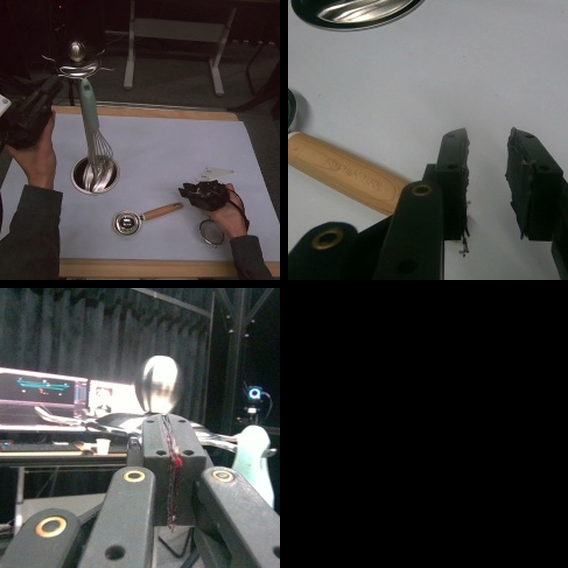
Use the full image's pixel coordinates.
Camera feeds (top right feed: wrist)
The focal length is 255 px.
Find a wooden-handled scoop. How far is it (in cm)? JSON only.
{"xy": [325, 169], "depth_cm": 14.7}
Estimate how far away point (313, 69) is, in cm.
21.4
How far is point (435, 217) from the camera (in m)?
0.062
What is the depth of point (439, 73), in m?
0.207
